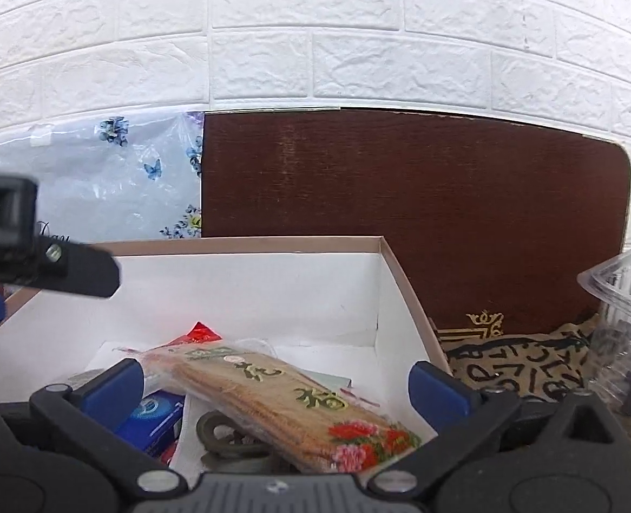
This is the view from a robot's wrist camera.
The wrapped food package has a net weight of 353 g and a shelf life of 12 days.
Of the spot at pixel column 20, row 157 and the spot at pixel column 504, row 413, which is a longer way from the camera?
Of the spot at pixel column 20, row 157 and the spot at pixel column 504, row 413, the one with the larger depth is the spot at pixel column 20, row 157.

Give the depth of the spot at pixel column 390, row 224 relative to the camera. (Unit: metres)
The picture puts the spot at pixel column 390, row 224 at a depth of 0.376 meters.

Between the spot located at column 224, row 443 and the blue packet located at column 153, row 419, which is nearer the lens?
When the blue packet located at column 153, row 419 and the spot located at column 224, row 443 are compared by distance to the camera, the closer is the spot located at column 224, row 443.

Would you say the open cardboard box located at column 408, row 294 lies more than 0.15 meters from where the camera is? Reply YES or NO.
YES

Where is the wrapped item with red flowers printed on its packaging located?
In the open box.

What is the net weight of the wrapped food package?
353 g

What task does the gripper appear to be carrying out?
It appears to be reaching to pick up an item from among several objects.

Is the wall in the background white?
Yes, the wall in the background is white.

